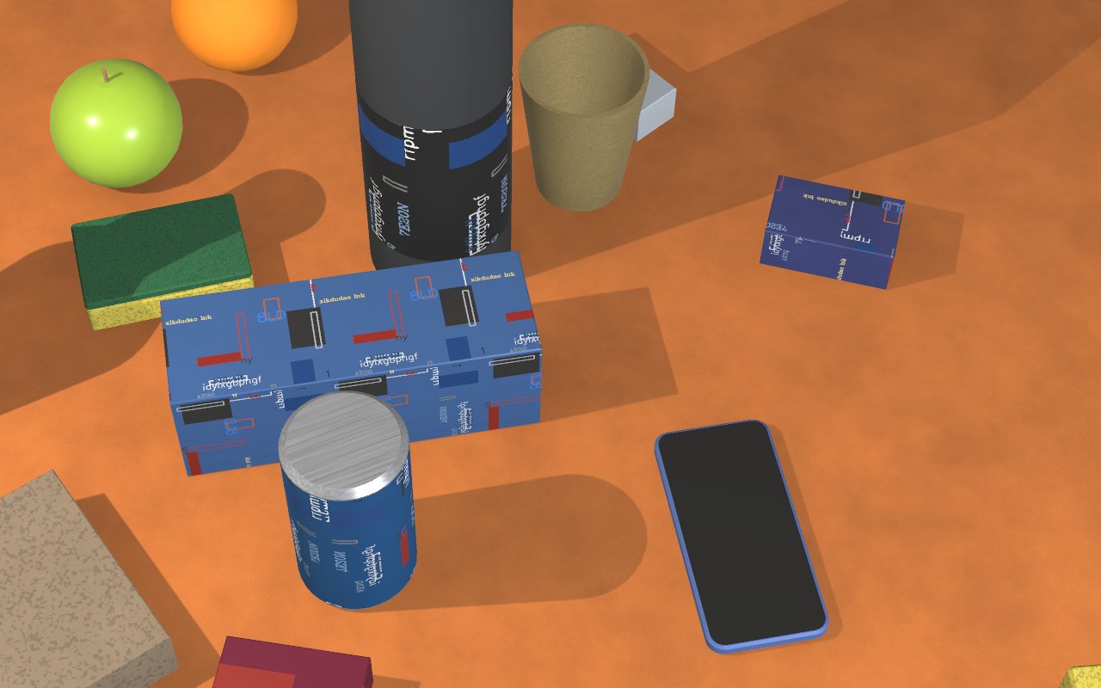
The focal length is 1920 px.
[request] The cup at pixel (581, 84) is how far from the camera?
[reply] 1.21m
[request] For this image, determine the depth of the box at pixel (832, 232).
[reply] 1.17m
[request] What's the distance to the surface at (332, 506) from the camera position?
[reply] 0.96m
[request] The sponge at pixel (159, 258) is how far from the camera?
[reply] 1.15m
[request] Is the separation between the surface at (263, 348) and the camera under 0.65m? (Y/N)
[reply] N
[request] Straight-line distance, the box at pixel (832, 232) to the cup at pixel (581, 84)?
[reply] 0.18m
